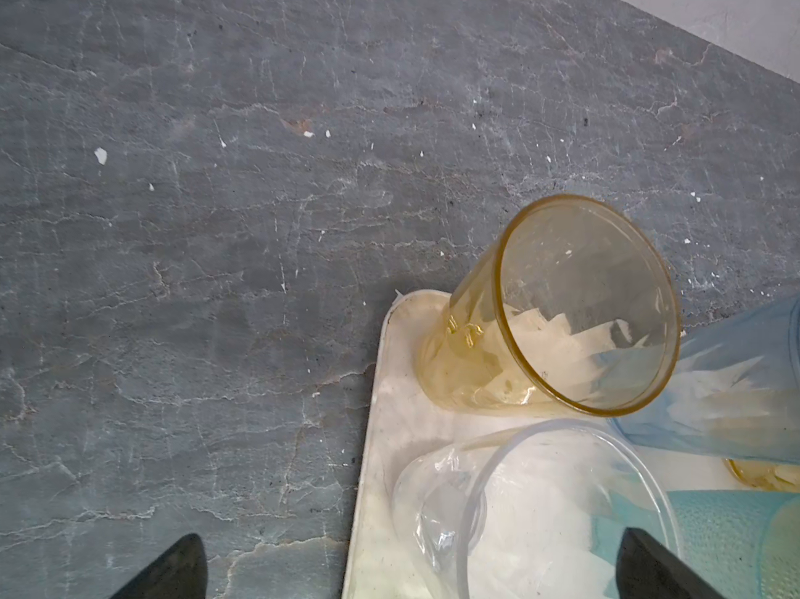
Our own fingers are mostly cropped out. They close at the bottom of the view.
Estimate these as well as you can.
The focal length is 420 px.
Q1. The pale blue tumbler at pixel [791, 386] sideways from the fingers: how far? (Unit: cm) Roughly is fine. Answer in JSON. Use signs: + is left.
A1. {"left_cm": -17}

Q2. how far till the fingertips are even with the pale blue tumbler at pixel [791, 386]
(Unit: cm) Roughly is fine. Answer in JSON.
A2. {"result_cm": 9}

